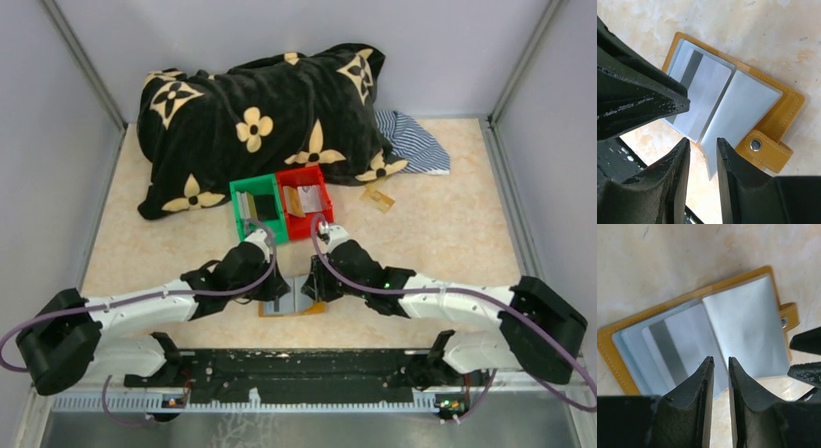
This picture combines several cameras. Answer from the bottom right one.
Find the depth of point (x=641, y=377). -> ~15.7 cm
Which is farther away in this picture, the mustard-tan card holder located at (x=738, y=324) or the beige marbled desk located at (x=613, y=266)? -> the mustard-tan card holder
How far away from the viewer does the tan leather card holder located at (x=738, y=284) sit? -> ~17.2 cm
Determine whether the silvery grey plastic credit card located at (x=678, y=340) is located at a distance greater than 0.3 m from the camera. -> no
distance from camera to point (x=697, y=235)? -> ~16.8 cm
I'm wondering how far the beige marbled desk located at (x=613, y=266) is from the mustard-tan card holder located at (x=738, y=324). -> ~10.6 cm
